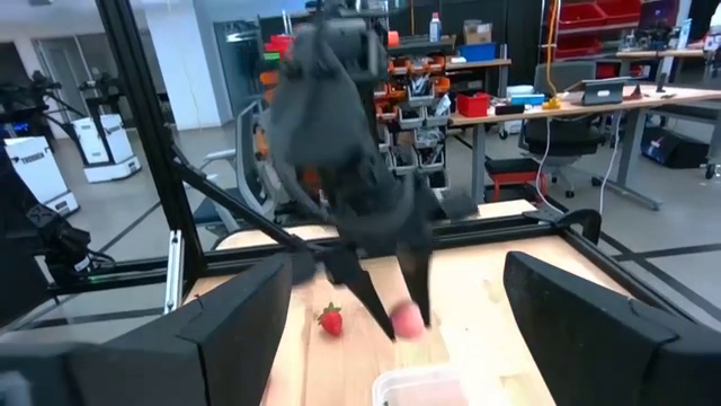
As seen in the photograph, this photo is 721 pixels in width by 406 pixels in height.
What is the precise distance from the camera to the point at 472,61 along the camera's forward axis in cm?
411.6

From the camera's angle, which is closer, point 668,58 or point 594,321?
point 594,321

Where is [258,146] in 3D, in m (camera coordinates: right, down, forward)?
(-0.745, -0.423, 2.622)

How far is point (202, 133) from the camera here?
5326 mm

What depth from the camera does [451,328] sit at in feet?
1.698

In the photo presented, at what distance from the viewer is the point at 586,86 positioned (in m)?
2.228

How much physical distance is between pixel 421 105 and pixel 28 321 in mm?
2548

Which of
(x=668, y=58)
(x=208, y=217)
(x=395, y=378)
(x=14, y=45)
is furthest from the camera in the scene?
(x=14, y=45)

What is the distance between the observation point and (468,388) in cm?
39.2

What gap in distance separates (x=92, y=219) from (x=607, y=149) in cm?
496.0

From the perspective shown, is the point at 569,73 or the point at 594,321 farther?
the point at 569,73

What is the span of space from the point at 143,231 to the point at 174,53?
3.302m

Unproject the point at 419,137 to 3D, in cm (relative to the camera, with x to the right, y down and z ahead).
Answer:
(35.3, -41.5, 223.7)

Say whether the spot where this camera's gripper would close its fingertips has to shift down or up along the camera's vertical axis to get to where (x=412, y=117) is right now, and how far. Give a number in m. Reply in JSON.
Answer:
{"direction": "up", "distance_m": 0.543}

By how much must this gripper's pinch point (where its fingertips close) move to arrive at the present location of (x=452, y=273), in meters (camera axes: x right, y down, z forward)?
(0.148, 0.102, 0.532)

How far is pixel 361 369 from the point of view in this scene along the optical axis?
46.6 cm

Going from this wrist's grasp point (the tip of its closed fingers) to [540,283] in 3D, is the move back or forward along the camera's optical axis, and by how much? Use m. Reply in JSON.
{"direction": "back", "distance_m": 0.023}

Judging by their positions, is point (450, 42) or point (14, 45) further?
point (14, 45)

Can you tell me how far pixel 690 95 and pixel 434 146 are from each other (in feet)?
5.398

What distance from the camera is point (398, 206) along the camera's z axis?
251mm

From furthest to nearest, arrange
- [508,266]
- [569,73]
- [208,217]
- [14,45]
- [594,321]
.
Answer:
1. [14,45]
2. [569,73]
3. [208,217]
4. [508,266]
5. [594,321]

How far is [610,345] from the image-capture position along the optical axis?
6.5cm

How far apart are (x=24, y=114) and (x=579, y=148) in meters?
4.832

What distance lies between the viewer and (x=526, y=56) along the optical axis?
4.437 metres

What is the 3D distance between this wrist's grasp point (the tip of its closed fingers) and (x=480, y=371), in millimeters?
406

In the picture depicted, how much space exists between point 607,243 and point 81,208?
4.563m

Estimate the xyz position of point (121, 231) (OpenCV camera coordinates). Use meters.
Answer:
(-2.001, 0.224, 3.002)
